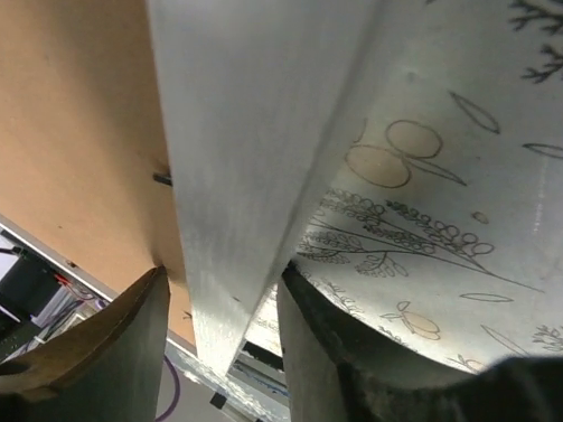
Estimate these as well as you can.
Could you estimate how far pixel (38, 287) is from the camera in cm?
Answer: 54.9 cm
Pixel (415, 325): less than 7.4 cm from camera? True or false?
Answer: false
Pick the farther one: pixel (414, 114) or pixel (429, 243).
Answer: pixel (429, 243)
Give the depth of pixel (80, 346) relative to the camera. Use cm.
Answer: 8.1 cm
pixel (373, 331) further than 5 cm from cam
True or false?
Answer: true
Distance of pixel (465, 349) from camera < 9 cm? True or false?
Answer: false
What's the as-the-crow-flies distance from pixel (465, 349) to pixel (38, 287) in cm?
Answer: 54.2 cm
